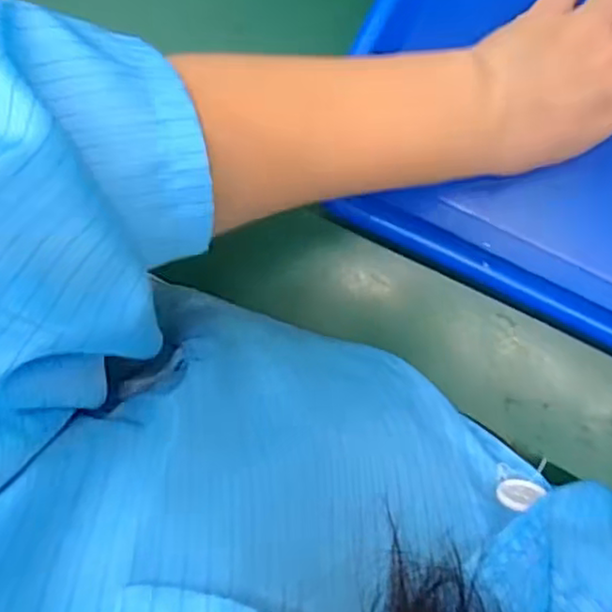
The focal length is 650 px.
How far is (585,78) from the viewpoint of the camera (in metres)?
0.268

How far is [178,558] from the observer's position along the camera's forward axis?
153 millimetres

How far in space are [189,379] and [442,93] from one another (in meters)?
0.147

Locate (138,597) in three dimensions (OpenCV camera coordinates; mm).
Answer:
(-32, 58, 139)

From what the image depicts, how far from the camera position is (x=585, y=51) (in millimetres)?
270

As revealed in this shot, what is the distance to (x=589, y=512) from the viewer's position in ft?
0.829

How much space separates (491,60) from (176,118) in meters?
0.136

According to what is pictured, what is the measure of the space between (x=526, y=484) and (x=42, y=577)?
0.176 meters

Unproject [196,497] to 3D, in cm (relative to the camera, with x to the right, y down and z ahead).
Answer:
(-2.5, 4.6, 16.9)

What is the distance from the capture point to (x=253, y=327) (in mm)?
277

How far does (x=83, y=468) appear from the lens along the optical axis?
16.9 centimetres

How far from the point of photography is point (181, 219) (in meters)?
0.215

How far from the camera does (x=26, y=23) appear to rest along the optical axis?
196 millimetres

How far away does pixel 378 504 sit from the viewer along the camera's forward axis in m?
0.200

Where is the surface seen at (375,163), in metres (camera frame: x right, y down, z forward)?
(0.029, -0.056, 0.248)

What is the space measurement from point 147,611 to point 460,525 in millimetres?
113
